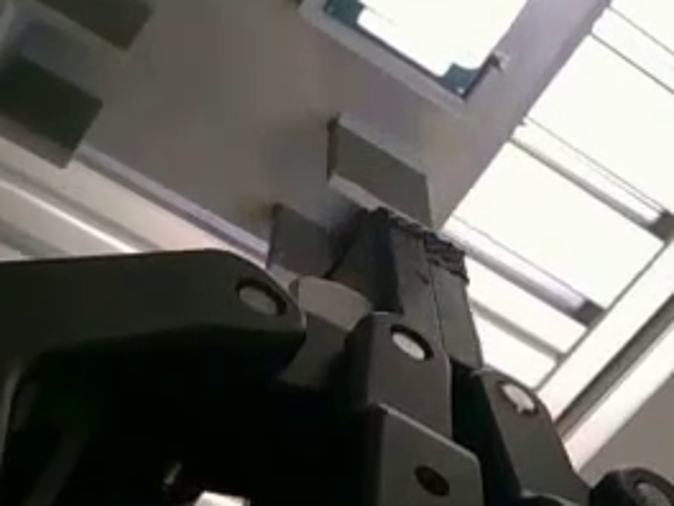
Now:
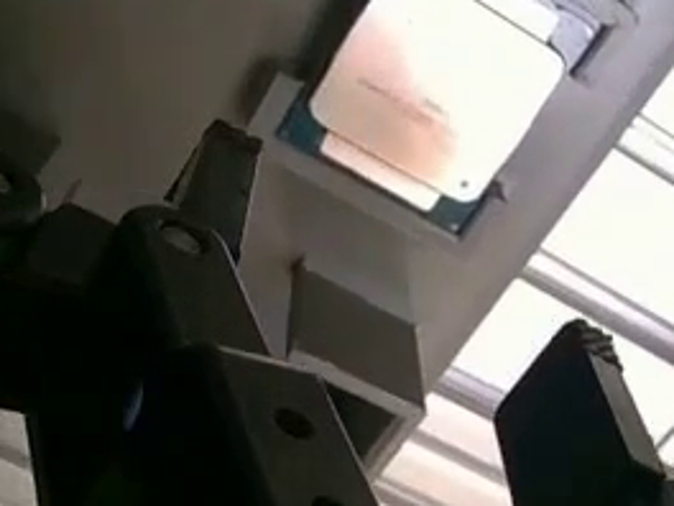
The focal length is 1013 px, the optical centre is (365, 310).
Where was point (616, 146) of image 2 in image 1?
[590, 33]
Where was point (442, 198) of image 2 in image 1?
[452, 65]
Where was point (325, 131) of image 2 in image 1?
[362, 7]
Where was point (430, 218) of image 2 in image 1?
[441, 82]
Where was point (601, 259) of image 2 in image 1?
[577, 128]
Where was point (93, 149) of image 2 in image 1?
[176, 17]
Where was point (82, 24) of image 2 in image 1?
out of view
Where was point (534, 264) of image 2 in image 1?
[523, 130]
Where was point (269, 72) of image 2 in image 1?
out of view
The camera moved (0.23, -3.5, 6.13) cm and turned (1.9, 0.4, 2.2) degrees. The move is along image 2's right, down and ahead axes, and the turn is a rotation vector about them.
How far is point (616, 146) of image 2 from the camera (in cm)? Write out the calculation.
Match in image 1: (590, 33)
Lens distortion: small
Without the rotation = (590, 33) rotated by (-1.9, -0.4, -2.2) degrees = (571, 61)
Parallax in y = 61 - 146 = -85 px
Pixels from centre = 61 - 310 = -249 px
Depth = (focal length * move down - pixels from centre * move ahead) / parallax = (1013 * (-3.5) - (-249) * 6.13) / (-85) = (-3545.5 - (-1526.37)) / (-85) = -2019.13 / (-85) = 23.8 cm
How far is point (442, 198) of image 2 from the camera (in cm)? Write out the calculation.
Match in image 1: (452, 65)
Lens distortion: small
Without the rotation = (452, 65) rotated by (-1.9, -0.4, -2.2) degrees = (436, 97)
Parallax in y = 97 - 198 = -101 px
Pixels from centre = 97 - 310 = -213 px
Depth = (focal length * move down - pixels from centre * move ahead) / parallax = (1013 * (-3.5) - (-213) * 6.13) / (-101) = (-3545.5 - (-1305.69)) / (-101) = -2239.81 / (-101) = 22.2 cm
